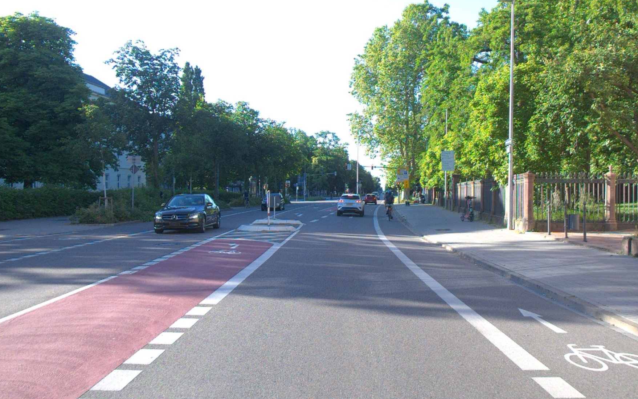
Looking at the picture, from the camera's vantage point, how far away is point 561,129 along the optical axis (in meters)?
25.4

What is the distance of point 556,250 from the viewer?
558 inches

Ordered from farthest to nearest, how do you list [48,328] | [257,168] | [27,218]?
1. [257,168]
2. [27,218]
3. [48,328]

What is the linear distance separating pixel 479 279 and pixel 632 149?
47.3 ft

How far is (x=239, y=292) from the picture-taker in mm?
8789

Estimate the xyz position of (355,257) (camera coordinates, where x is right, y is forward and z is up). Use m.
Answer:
(0.86, 13.73, -1.30)

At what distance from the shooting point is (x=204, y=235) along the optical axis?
20004mm

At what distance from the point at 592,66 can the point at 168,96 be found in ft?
78.6

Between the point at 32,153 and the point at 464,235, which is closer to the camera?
the point at 464,235

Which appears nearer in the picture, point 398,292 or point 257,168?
point 398,292

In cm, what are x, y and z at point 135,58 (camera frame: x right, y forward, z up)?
(-1194, 3827, 871)

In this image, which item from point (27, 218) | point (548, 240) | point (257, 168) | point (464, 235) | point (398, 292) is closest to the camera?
point (398, 292)

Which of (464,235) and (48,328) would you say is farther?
(464,235)

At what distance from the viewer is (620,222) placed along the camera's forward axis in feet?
67.1

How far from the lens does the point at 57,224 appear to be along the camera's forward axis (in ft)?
95.7

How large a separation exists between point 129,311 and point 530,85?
21.5 meters

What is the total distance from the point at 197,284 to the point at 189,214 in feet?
42.1

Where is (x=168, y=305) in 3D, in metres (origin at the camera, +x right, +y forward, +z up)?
(-1.97, 7.73, -1.33)

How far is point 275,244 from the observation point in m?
16.8

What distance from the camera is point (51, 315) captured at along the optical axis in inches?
280

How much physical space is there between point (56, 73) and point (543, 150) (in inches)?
1277

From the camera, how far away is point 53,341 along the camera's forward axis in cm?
587

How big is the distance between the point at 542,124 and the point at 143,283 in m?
18.2
